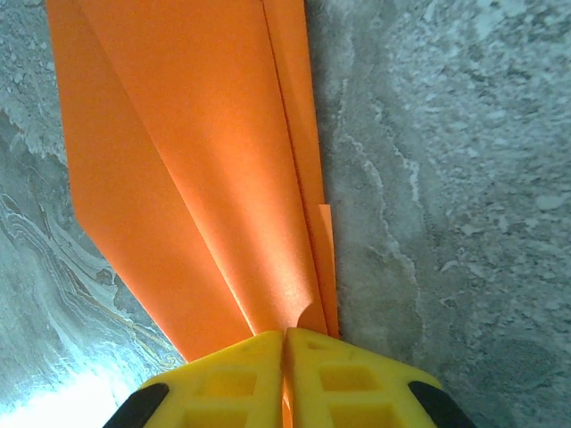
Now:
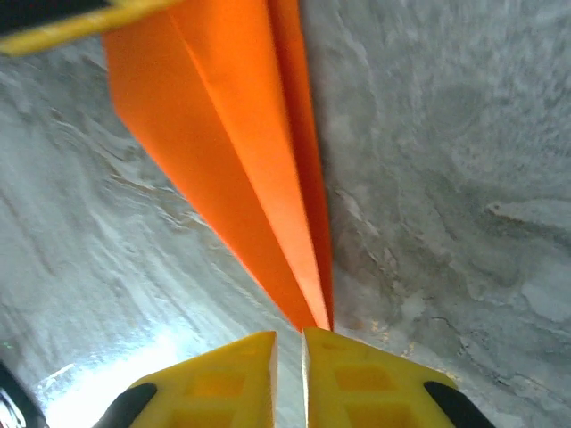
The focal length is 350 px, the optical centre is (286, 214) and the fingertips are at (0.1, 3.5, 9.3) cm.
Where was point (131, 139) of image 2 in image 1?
[104, 260]
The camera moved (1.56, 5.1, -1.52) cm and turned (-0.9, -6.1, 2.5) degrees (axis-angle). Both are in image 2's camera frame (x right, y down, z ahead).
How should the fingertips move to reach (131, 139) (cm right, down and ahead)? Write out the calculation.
Same point in image 1: (104, 260)
Lens distortion: small
Corrected for the turn = (104, 260) rotated by (0.9, 6.1, -2.5) degrees = (151, 259)
Shift in y = 259 - 139 = 120 px
Pixels from centre = 259 - 214 = 45 px
Depth = (focal length · move down - pixels from centre · move ahead) / shift = (350 · 5.1 - 45 · (-1.52)) / 120 = (1785 - (-68.4)) / 120 = 1853.4 / 120 = 15.4 cm
Right of the camera = (x - centre x) · depth / focal length = (131 - 286) · 15.4 / 350 = -6.8 cm
Down from the camera = (y - centre y) · depth / focal length = (139 - 214) · 15.4 / 350 = -3.3 cm
Offset = (right, down, depth) - fingertips = (-6.8, -3.3, 15.4) - (0.1, 3.5, 9.3) = (-6.9, -6.8, 6.1) cm
Between the fingers? no
